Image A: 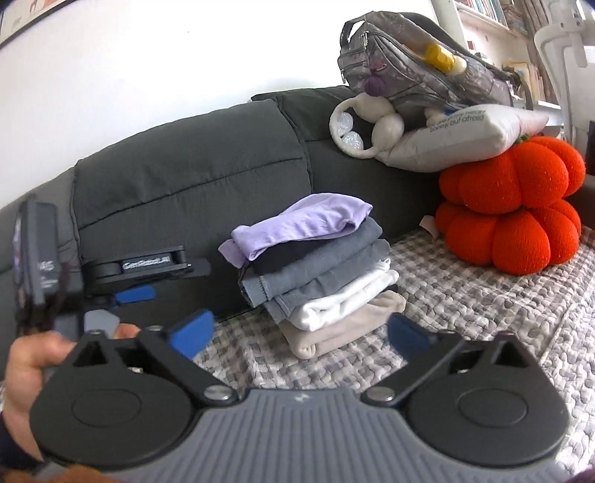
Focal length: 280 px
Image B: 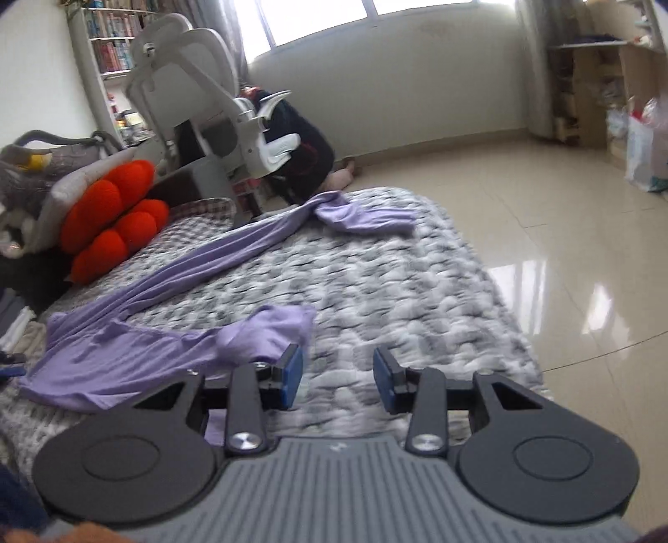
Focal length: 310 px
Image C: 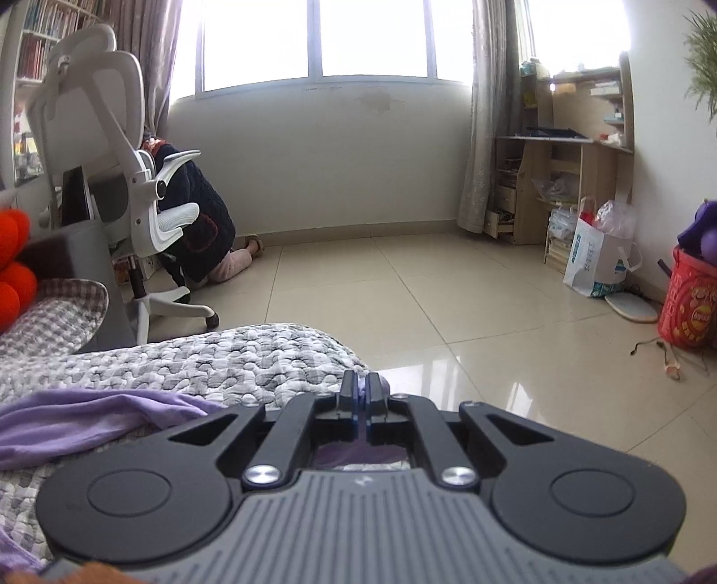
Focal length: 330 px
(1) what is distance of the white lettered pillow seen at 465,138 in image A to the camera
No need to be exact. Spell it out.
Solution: four hundred twelve millimetres
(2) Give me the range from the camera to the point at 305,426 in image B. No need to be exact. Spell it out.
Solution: one hundred forty-seven millimetres
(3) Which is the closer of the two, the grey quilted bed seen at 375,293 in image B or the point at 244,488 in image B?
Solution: the point at 244,488 in image B
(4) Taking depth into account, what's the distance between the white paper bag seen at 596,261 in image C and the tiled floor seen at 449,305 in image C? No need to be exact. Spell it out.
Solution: seven hundred millimetres
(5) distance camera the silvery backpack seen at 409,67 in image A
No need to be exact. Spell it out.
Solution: four hundred sixty millimetres
